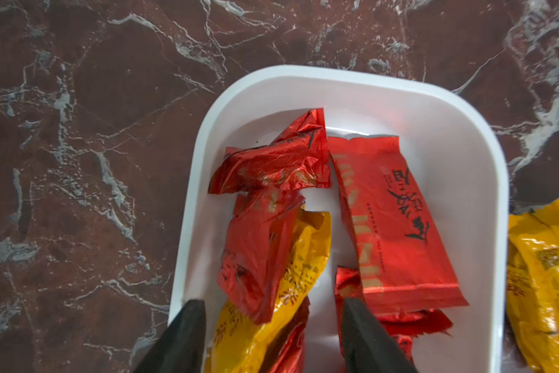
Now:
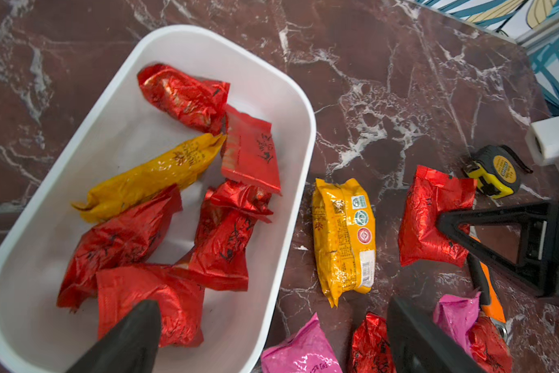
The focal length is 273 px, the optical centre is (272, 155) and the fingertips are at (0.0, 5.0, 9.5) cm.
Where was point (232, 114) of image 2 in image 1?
[341, 154]
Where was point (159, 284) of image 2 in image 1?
out of view
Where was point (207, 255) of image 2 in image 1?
out of view
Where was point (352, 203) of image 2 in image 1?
out of view
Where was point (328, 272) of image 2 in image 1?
[544, 357]
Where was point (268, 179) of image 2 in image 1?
[436, 274]
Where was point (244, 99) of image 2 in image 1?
[346, 113]
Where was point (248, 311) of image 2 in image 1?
out of view
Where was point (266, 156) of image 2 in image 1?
[418, 229]
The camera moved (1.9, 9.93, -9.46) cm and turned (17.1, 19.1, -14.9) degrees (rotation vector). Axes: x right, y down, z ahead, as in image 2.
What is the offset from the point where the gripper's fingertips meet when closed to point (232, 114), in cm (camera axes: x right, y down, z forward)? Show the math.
Same point in image 1: (341, 154)
Lens distortion: small
Without the rotation = (341, 154) rotated by (-17.1, -19.1, 14.9) degrees = (237, 243)
Shift in y = 243 - 114 = 129 px
Pixels from centre = 243 - 155 = 88 px
Depth = (focal length · move down - pixels from centre · move ahead) / shift = (273 · 9.93 - 88 · (-9.46)) / 129 = (2710.89 - (-832.48)) / 129 = 3543.37 / 129 = 27.5 cm
Right of the camera ≈ -4.0 cm
Down from the camera ≈ -3.8 cm
Offset = (right, down, depth) - fingertips = (-4.0, -3.8, 27.5) - (0.0, 5.0, 9.5) = (-4.0, -8.8, 18.0) cm
If I closed now, would that point be between the fingertips? no
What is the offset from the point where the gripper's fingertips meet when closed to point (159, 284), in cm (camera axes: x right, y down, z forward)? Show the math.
Same point in image 1: out of view, so can't triangulate
Estimated depth ≈ 17.5 cm
Right of the camera ≈ -7.2 cm
Down from the camera ≈ 7.8 cm
Offset = (right, down, depth) - fingertips = (-7.2, 7.8, 17.5) - (0.0, 5.0, 9.5) = (-7.2, 2.8, 8.0) cm
If I closed now, would that point be between the fingertips? no
